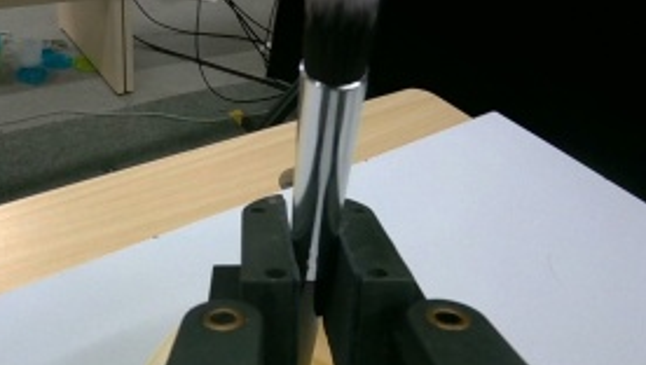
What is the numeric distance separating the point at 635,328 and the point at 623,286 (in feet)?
0.13

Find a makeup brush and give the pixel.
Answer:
(331, 99)

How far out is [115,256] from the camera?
0.31 m

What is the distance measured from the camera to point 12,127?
4.573ft

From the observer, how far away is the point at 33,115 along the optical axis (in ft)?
4.77

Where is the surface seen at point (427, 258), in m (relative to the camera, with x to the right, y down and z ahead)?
(0.073, 0.055, 0.372)

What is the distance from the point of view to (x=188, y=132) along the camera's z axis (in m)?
1.56

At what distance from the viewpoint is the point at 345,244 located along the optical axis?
0.291 feet

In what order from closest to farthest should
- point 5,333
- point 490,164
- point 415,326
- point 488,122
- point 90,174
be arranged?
point 415,326 < point 5,333 < point 490,164 < point 488,122 < point 90,174

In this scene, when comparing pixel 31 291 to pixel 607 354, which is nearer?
pixel 31 291

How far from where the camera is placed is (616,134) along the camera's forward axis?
3.052ft

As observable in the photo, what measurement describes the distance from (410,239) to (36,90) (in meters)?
1.57

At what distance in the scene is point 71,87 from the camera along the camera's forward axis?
160.9 centimetres

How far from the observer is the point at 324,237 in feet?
0.29

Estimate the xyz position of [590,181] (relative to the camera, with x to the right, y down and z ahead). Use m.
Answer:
(0.242, 0.000, 0.494)

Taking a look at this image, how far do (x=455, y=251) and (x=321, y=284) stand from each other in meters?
0.31

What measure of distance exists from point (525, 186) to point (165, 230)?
0.31 meters

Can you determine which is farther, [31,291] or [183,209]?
[183,209]
